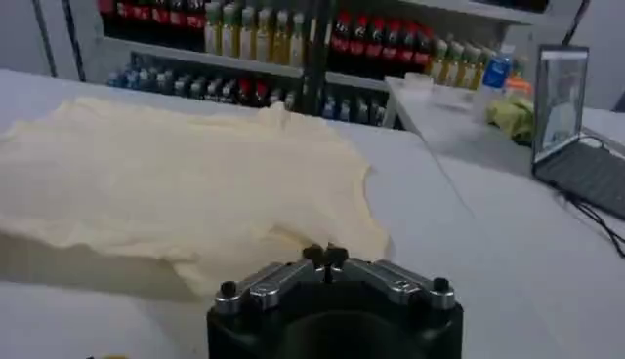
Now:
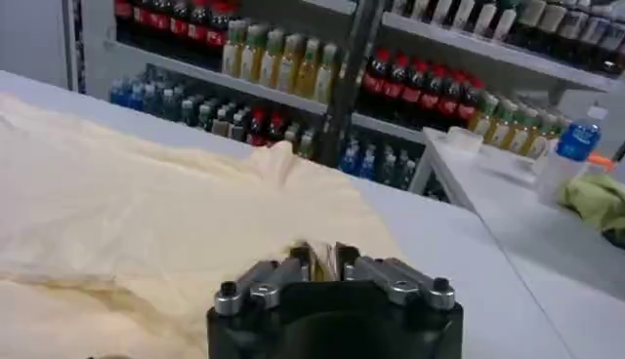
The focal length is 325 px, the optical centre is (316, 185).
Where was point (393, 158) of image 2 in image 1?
[365, 107]
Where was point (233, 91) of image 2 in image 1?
[218, 67]
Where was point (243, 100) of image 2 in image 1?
[228, 75]
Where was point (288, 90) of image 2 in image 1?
[267, 60]
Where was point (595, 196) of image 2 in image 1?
[507, 112]
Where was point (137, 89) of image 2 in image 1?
[131, 78]
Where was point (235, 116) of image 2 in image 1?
[224, 89]
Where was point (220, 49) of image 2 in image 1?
[201, 31]
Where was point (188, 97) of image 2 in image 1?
[179, 78]
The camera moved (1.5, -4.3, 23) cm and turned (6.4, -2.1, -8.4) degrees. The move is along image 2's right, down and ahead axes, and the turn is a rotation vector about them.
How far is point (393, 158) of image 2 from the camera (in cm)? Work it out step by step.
Match in image 1: (365, 107)
Lens distortion: small
Without the rotation = (365, 107) rotated by (-6.4, 2.1, 8.4) degrees = (384, 153)
Disparity in x = 384 - 393 = -9 px, too small to triangulate
Estimated depth ≈ 127.1 cm
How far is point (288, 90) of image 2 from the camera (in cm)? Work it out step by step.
Match in image 1: (267, 60)
Lens distortion: small
Without the rotation = (267, 60) rotated by (-6.4, 2.1, 8.4) degrees = (296, 96)
Disparity in x = 296 - 288 = 8 px, too small to triangulate
Estimated depth ≈ 122.4 cm
